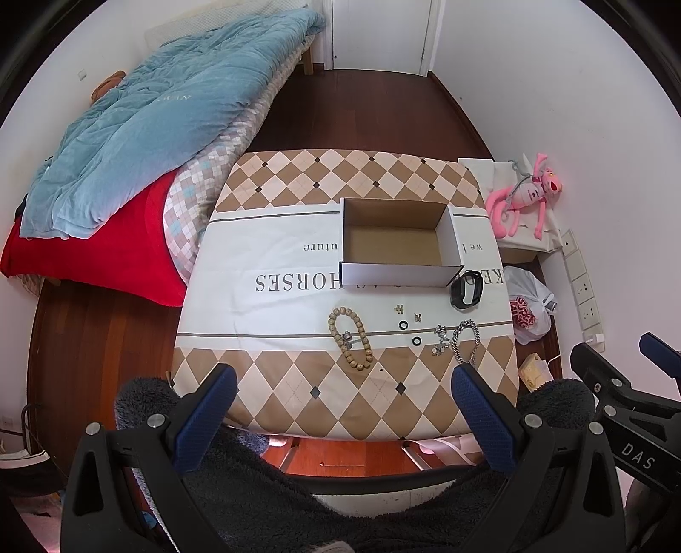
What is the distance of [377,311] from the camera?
0.398 metres

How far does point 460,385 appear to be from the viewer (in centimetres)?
10.0

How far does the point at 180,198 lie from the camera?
46.1 cm

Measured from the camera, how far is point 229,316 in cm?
39.1

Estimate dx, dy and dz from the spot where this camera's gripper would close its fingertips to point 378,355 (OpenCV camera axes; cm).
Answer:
(5.2, 6.3, 24.0)

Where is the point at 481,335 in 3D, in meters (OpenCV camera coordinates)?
(0.228, 0.076, 0.382)

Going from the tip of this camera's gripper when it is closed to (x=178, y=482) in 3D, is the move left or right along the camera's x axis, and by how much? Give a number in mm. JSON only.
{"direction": "left", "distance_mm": 40}

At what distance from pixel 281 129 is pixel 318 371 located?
4.732 ft

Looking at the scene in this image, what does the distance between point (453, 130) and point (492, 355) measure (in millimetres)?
1578

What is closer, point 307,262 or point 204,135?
point 307,262

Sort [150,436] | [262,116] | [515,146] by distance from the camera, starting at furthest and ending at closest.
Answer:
[515,146]
[262,116]
[150,436]

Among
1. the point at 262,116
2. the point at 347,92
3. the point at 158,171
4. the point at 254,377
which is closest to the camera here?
the point at 254,377

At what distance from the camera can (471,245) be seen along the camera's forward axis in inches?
17.75

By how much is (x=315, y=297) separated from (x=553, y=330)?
0.935 m

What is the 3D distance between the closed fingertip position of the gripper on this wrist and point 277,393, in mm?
262

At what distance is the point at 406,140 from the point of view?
126.8cm

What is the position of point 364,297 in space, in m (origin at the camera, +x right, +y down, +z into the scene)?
(0.035, 0.014, 0.407)

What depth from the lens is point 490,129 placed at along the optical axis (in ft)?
3.533

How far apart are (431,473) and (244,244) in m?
0.518

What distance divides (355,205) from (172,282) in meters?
0.482

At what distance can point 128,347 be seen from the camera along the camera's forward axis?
78.7 centimetres

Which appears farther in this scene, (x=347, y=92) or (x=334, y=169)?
(x=347, y=92)

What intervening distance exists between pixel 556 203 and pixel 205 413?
1.130 meters

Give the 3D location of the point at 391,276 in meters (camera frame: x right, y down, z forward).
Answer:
(0.073, -0.018, 0.383)

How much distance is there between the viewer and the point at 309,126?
1.308 metres

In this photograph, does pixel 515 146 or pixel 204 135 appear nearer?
pixel 204 135

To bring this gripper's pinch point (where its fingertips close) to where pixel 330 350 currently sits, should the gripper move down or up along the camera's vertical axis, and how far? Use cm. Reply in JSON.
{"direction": "down", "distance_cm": 5.4}
